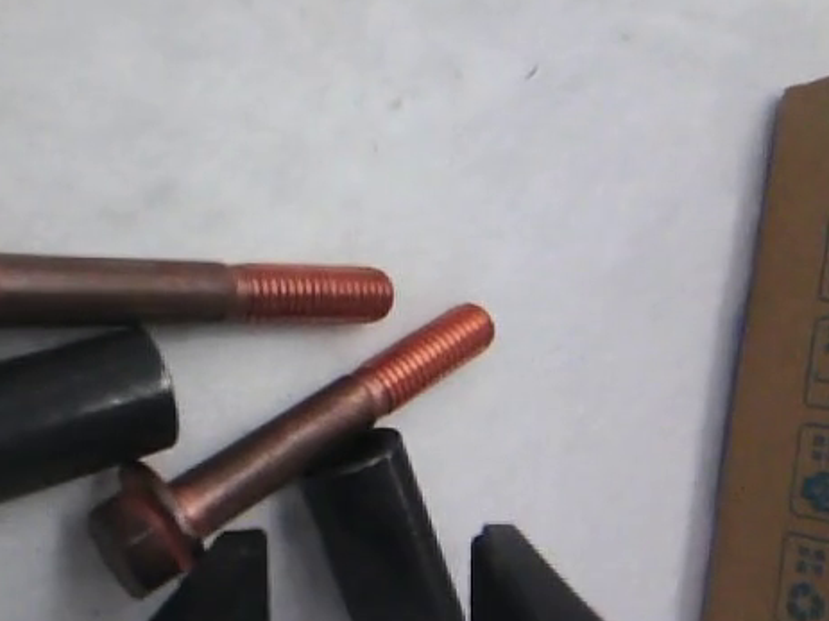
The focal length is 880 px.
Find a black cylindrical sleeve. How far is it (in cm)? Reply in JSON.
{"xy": [382, 543], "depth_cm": 13.1}
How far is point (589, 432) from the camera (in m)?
0.170
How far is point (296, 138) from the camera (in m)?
0.138
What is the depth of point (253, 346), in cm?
13.6
